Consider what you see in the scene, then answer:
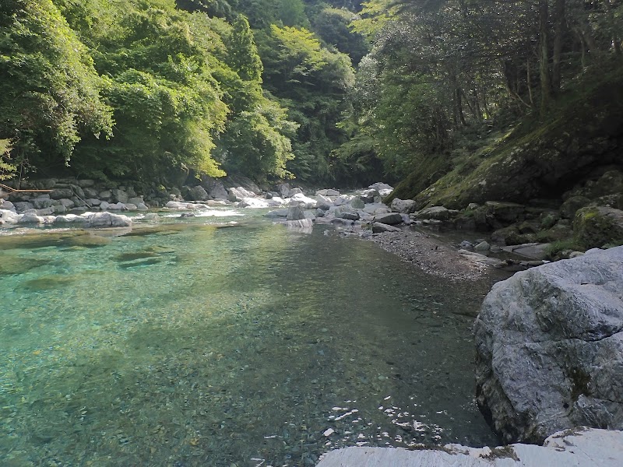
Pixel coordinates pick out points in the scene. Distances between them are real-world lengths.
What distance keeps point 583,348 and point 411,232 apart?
916 centimetres

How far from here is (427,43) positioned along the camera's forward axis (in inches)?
616

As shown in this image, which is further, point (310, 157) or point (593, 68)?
point (310, 157)

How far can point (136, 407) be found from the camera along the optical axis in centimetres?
290

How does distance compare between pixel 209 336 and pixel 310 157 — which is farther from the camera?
pixel 310 157

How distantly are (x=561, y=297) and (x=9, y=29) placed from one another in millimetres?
18737

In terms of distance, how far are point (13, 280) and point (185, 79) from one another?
1889 cm

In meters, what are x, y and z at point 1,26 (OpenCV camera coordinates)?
(-11.12, -7.44, 14.65)

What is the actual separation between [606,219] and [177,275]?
23.2 feet

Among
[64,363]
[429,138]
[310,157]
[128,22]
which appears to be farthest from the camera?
[310,157]

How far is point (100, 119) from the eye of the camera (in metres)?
17.8

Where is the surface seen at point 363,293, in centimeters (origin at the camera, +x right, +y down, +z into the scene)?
(73, 85, 573)

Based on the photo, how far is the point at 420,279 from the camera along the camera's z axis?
643 centimetres

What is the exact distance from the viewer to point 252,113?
3038cm

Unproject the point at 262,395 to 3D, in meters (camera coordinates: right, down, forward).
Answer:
(-0.37, 1.22, 3.07)

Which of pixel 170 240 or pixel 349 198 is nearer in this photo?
pixel 170 240

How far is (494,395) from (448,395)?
0.51 meters

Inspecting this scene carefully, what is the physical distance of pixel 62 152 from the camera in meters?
17.6

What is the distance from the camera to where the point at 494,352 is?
266cm

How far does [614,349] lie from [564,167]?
973 cm

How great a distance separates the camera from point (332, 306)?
5.16 m

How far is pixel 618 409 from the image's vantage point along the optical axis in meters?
1.87

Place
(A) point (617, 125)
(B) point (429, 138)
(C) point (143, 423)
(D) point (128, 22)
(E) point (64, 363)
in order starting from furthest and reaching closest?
(D) point (128, 22) > (B) point (429, 138) > (A) point (617, 125) > (E) point (64, 363) > (C) point (143, 423)
